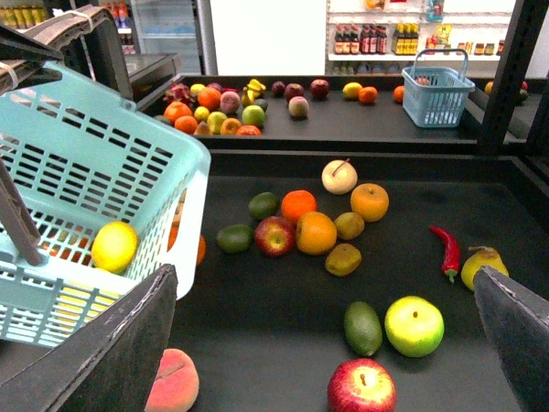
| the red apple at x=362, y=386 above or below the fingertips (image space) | below |
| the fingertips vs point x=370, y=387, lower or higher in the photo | higher |
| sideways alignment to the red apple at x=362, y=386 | 2.9 inches to the right |
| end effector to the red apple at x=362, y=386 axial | 7.1 inches |
